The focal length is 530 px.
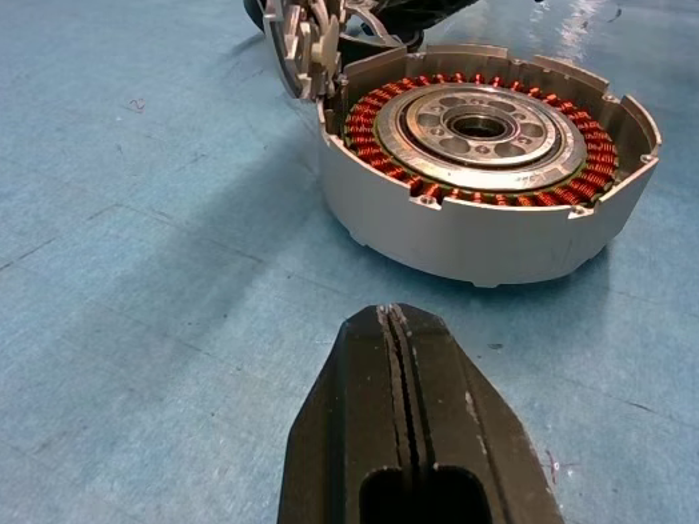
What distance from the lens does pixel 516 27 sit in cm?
27.9

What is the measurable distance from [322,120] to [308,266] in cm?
3.9

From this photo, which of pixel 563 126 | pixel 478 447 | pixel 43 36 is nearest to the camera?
pixel 478 447

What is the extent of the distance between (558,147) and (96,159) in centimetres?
14.5

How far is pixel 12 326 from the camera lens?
0.12 m

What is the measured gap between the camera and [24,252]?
14.0 cm

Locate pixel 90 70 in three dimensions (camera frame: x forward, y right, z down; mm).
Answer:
(218, -111, -82)

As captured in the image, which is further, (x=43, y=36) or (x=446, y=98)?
(x=43, y=36)

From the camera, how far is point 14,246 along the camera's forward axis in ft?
0.47

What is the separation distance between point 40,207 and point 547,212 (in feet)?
0.46

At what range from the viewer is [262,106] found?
20.4 cm

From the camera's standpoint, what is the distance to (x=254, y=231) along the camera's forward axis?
0.499 feet

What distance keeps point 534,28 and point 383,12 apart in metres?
0.12

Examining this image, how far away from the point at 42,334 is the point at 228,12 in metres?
0.21

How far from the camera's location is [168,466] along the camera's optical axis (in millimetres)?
102

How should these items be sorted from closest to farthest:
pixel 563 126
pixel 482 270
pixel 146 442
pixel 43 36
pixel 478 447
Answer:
1. pixel 478 447
2. pixel 146 442
3. pixel 482 270
4. pixel 563 126
5. pixel 43 36

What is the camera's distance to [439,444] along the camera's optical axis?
6.3 cm

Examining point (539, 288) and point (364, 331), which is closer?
point (364, 331)

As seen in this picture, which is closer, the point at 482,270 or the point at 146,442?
the point at 146,442

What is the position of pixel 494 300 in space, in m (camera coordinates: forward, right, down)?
(0.139, 0.038, 0.010)

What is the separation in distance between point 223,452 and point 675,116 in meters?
0.22

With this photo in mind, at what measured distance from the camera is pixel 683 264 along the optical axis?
0.15 m

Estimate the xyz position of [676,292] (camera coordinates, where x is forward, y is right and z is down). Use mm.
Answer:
(144, 90, 8)
